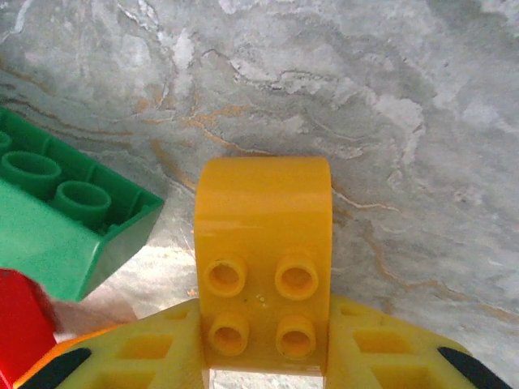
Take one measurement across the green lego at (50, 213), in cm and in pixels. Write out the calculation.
True size: about 3.6 cm
Endpoints: (18, 270), (84, 155)
Apparent size = sqrt((84 - 18)^2 + (270 - 155)^2) = 133 px
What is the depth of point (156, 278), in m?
0.106
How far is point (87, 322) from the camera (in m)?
0.114
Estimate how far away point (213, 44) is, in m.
0.084
